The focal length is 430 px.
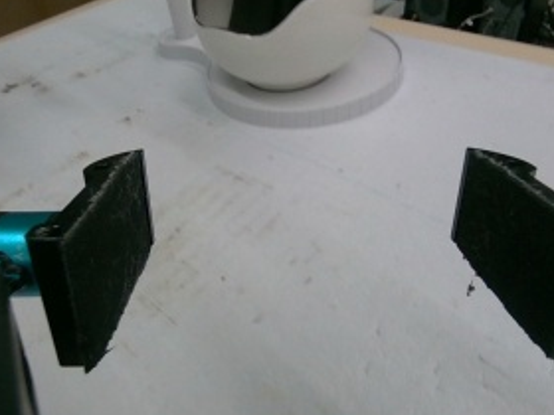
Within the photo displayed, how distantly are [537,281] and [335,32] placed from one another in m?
0.238

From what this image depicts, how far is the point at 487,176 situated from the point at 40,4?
1990mm

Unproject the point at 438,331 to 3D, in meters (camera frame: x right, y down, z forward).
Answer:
(0.071, 0.054, 0.191)

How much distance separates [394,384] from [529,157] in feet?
0.571

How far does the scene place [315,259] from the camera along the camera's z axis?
0.744 feet

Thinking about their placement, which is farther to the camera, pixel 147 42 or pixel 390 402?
pixel 147 42

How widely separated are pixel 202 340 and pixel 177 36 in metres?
0.336

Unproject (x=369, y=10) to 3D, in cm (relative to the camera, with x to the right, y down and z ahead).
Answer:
(6.4, -13.7, 29.6)

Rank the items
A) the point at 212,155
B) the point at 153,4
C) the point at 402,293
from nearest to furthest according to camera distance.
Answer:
the point at 402,293 → the point at 212,155 → the point at 153,4

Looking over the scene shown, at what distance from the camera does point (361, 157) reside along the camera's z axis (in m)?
0.284

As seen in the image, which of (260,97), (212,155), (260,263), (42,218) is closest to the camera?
(42,218)

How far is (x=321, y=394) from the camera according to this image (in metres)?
0.177

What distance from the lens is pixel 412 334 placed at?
19.2 cm

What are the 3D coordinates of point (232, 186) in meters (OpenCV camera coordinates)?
(-0.029, -0.013, 0.277)

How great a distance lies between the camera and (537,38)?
1606 millimetres

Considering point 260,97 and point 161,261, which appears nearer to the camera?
point 161,261

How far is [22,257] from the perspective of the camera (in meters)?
0.076

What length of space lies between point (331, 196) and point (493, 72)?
0.191 metres

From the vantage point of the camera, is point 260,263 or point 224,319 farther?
point 260,263

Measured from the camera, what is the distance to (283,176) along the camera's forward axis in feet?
0.911

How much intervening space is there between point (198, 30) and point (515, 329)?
0.271 meters

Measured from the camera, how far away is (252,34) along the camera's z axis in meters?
0.278

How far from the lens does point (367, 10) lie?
291mm
